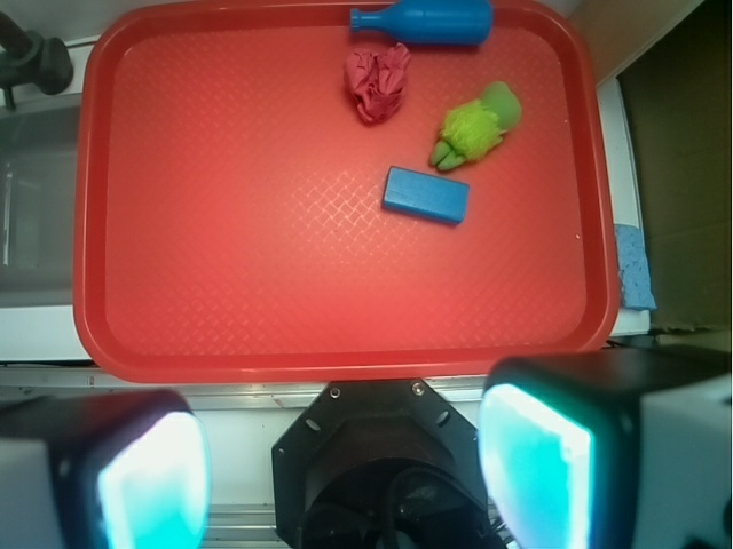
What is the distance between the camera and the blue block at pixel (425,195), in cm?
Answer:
27.7cm
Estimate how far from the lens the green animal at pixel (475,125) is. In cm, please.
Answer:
26.7cm
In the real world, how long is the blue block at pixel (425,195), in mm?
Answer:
62mm
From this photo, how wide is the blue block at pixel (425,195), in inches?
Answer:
1.2in
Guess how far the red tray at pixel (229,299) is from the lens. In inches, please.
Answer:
11.2in
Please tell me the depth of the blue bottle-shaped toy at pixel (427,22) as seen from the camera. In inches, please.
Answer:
11.0in
